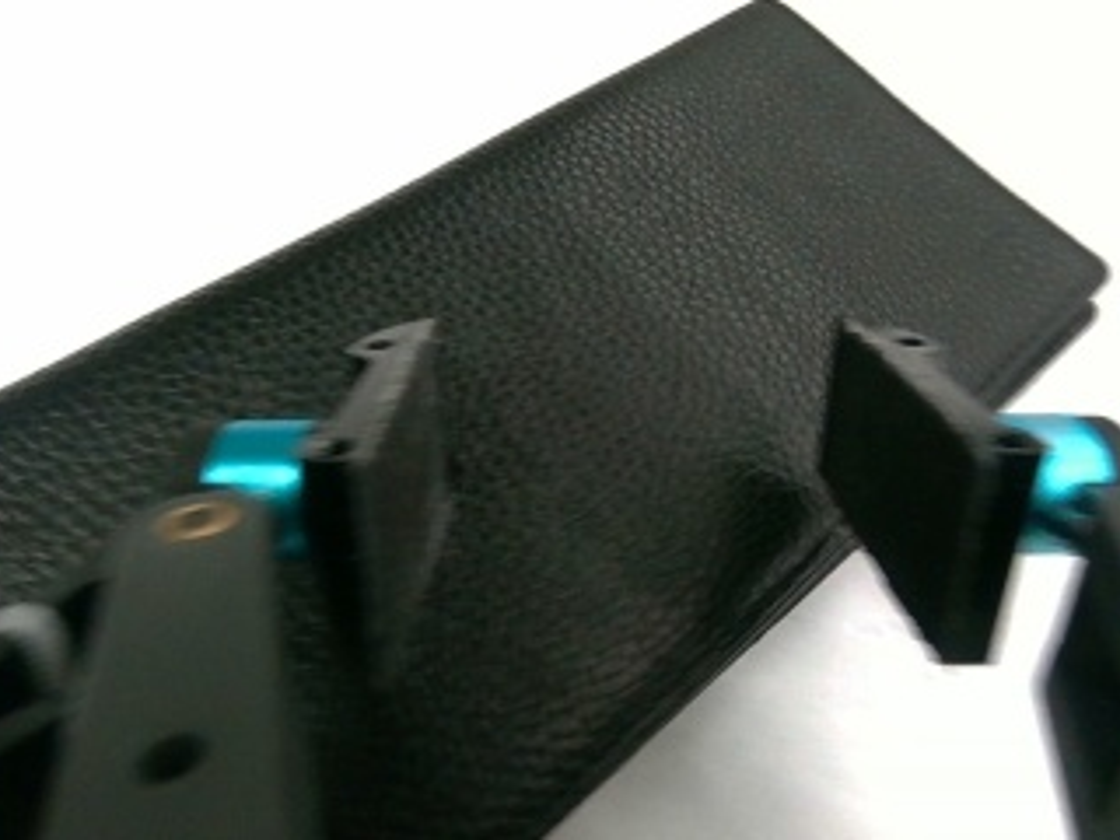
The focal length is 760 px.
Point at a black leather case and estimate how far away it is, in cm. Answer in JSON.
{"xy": [635, 253], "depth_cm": 12.2}
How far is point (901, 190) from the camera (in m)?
0.134
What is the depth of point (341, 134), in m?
0.152
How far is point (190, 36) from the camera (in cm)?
16.0
